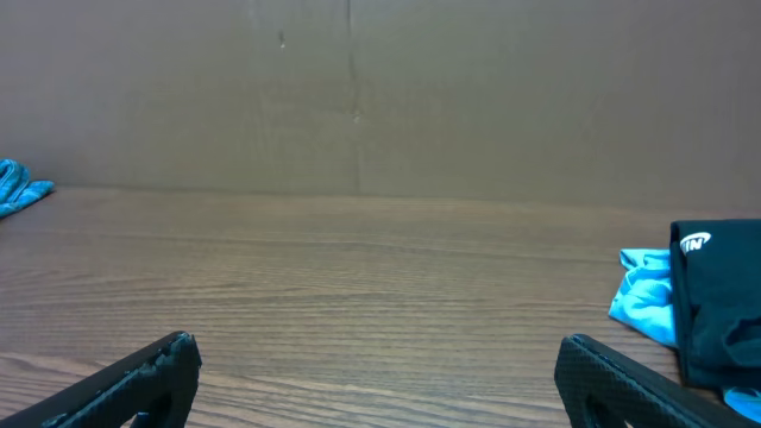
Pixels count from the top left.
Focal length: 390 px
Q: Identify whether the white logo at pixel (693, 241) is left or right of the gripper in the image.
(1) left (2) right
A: 2
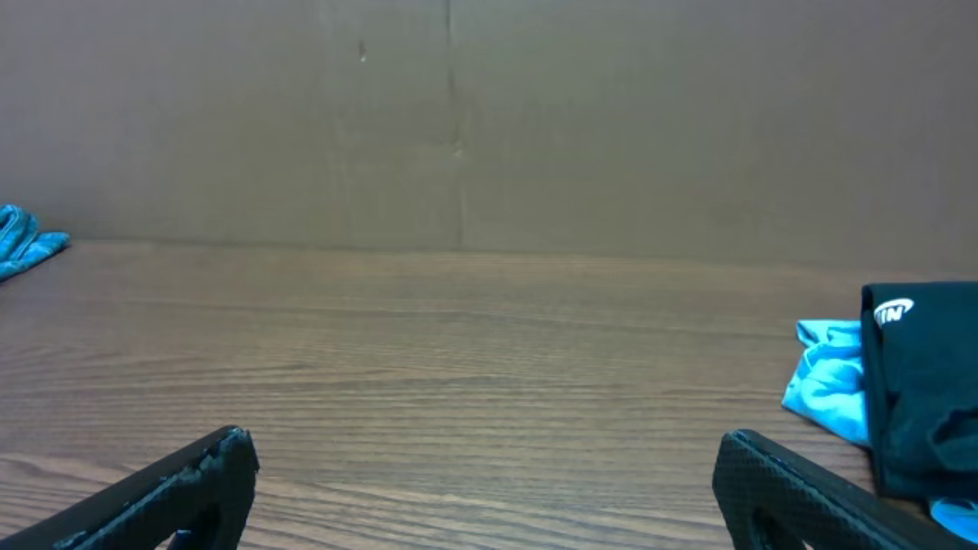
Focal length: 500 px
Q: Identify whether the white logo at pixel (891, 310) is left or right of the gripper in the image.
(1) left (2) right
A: 2
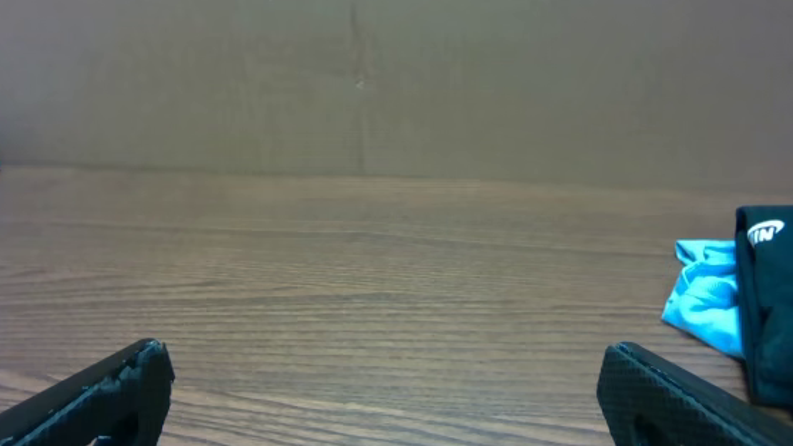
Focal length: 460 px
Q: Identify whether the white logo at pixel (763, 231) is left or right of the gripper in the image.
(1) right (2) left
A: 1
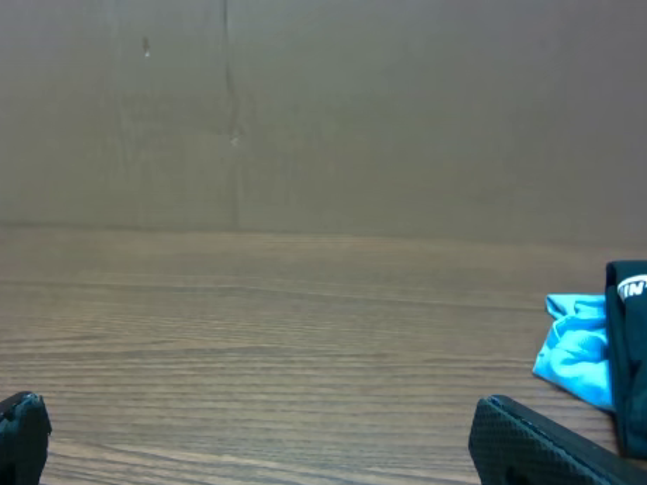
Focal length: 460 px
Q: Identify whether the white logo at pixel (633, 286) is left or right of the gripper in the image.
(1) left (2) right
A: 2
